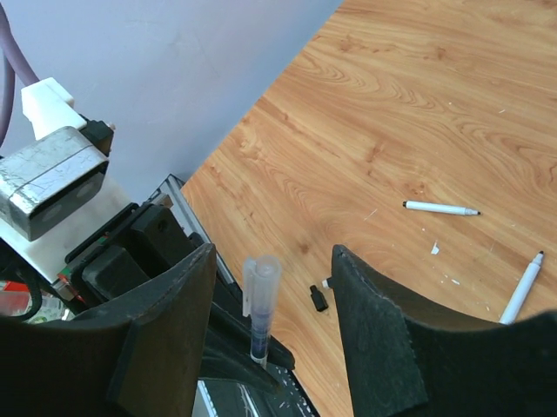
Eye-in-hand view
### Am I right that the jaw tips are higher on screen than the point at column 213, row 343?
yes

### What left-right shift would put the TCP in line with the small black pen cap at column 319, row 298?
6.2 cm right

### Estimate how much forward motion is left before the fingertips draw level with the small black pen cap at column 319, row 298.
10.7 cm

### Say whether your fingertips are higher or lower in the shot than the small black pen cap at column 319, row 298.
higher

